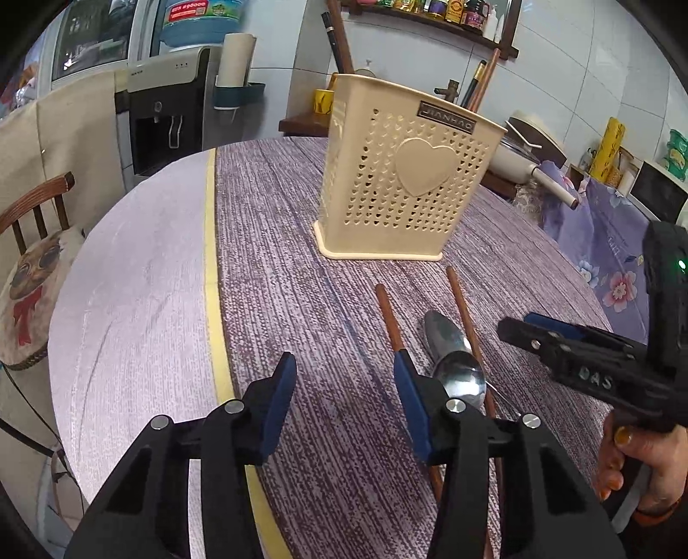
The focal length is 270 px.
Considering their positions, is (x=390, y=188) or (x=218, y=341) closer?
(x=218, y=341)

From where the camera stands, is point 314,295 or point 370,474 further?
point 314,295

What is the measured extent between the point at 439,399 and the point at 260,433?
0.195ft

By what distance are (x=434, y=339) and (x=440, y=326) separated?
11 millimetres

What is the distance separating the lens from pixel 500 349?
195mm

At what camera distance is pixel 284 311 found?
7.23 inches

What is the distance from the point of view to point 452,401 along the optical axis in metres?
0.076

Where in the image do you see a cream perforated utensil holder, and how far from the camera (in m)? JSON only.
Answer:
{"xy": [404, 181], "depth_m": 0.189}

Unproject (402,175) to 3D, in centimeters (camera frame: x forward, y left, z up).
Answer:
(18.5, -4.4, 8.6)

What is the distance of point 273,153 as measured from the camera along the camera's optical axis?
414 mm

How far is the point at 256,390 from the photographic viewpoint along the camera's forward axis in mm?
86

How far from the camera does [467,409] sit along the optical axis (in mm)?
72

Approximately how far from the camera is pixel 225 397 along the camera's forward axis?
13.0cm

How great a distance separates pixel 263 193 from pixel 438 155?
21.2 cm

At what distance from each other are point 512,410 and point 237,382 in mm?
194

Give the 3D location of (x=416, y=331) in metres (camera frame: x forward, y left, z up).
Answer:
(0.193, -0.054, -0.033)

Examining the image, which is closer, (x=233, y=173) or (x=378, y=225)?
(x=378, y=225)

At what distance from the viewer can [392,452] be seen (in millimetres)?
126
